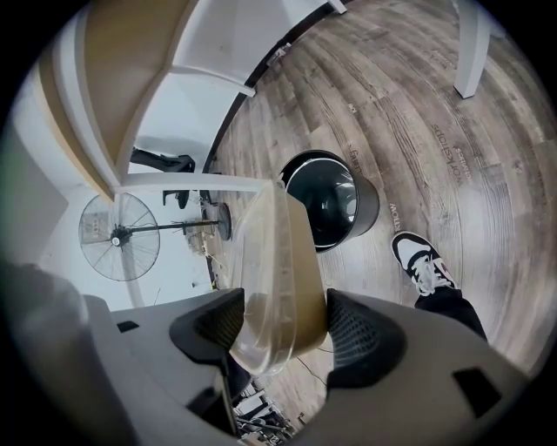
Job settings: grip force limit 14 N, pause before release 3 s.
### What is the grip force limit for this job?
14 N

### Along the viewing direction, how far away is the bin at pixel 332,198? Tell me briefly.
The depth is 51.3 centimeters.

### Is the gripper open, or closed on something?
Closed on an object

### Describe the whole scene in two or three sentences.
A gripper holds a tan, translucent plastic container above a wood-look floor, with a round black bin standing just beyond it. A person's foot in a black and white sneaker is at the lower right. A large standing fan and white furniture are on the left side of the view.

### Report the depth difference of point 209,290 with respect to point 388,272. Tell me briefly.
Roughly 194.5 centimeters farther from the camera.

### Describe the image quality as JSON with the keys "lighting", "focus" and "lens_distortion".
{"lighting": "bright indoor light", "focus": "somewhat soft", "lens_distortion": "strong fisheye"}

